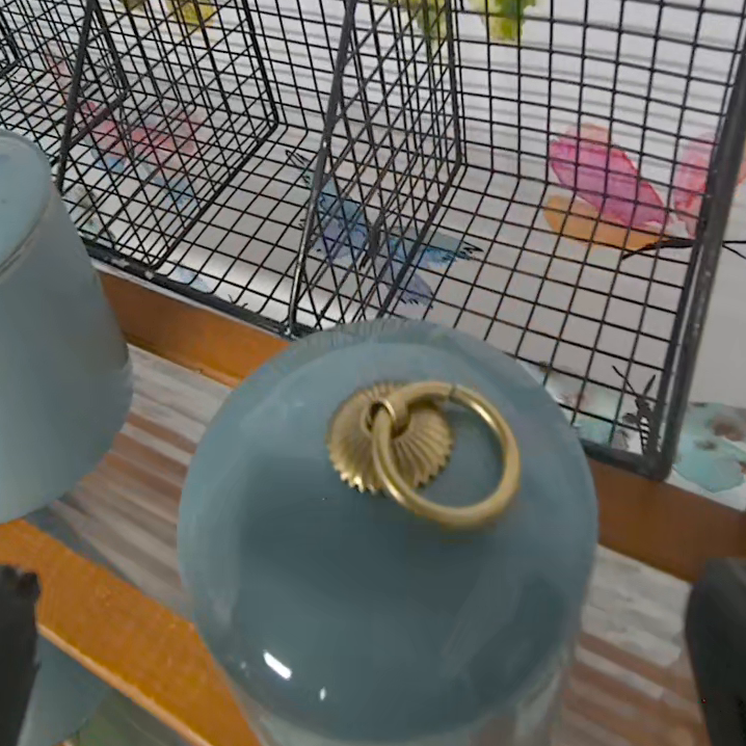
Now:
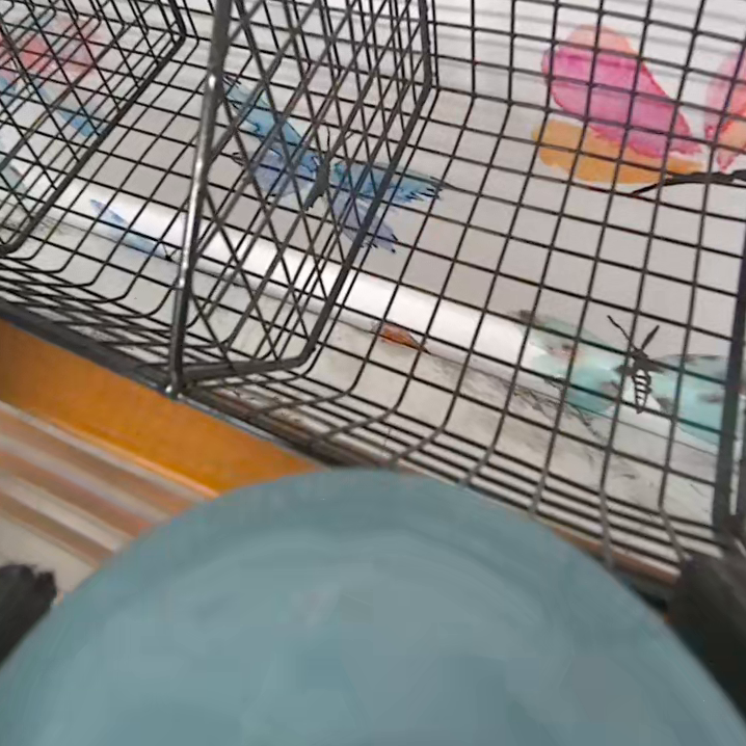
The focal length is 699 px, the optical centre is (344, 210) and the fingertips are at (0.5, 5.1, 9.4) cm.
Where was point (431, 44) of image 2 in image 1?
[461, 132]
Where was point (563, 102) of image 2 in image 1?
[559, 177]
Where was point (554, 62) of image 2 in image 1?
[551, 148]
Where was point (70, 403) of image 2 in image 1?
[209, 354]
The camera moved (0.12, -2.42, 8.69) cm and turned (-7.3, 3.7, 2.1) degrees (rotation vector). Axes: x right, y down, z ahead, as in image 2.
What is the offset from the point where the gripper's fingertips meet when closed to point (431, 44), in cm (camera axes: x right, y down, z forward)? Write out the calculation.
Same point in image 1: (461, 132)
Lens distortion: small, but non-square pixels can throw off triangulation
Depth by eye ≈ 28.4 cm
Right of the camera ≈ 3.5 cm
Down from the camera ≈ -6.3 cm
From the fingertips = (right, down, depth) - fingertips = (3.5, -6.3, 28.4) - (0.5, 5.1, 9.4) = (3.0, -11.4, 19.0) cm
Between the fingers? no
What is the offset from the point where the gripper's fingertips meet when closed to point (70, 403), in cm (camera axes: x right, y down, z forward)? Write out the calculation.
Same point in image 1: (209, 354)
Lens distortion: small
Corrected for the turn = (209, 354) rotated by (7.3, -3.7, -2.1) degrees = (168, 270)
Disparity in y = 270 - 403 = -133 px
Pixels from centre = 270 - 210 = 60 px
Depth = (focal length · move down - pixels from centre · move ahead) / disparity = (699 · (-2.42) - 60 · 8.69) / (-133) = (-1691.58 - 521.4) / (-133) = -2212.98 / (-133) = 16.6 cm
Right of the camera ≈ -6.5 cm
Down from the camera ≈ 4.3 cm
From the fingertips = (right, down, depth) - fingertips = (-6.5, 4.3, 16.6) - (0.5, 5.1, 9.4) = (-7.0, -0.8, 7.2) cm
Between the fingers? no
